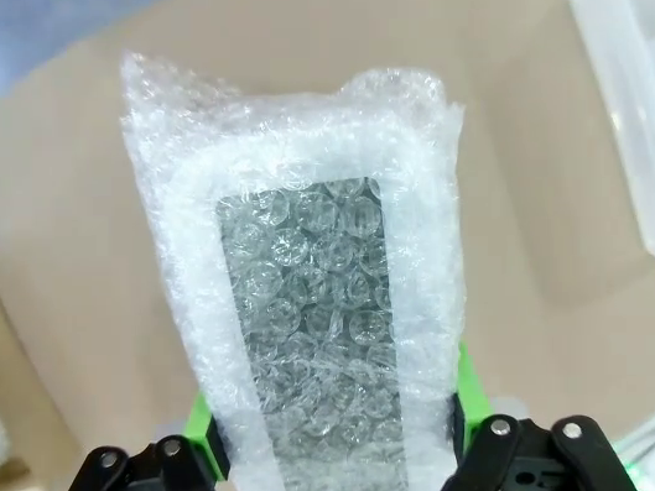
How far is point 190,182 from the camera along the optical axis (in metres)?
0.100

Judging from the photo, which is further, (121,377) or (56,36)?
(56,36)

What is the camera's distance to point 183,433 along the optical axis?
11.1 cm

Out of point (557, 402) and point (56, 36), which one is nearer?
point (557, 402)

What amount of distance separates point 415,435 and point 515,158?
0.316 metres

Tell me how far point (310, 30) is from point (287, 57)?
1.22 inches

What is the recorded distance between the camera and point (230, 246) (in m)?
0.104

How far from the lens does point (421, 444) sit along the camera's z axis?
119 mm

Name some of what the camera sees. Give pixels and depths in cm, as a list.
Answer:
- bubble wrap [305, 324]: 10.9 cm

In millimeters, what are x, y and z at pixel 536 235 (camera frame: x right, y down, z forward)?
(190, -9, 378)

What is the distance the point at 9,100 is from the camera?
0.353 metres

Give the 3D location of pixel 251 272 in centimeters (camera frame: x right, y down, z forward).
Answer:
(-1.8, 0.6, 10.5)

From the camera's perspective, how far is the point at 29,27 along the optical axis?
46.78 inches

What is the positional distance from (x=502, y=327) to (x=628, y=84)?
0.808ft

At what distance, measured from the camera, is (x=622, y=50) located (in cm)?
28.7

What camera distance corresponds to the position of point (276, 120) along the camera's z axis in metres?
0.099

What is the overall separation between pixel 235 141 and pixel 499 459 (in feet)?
0.302

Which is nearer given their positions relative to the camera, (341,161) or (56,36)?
(341,161)
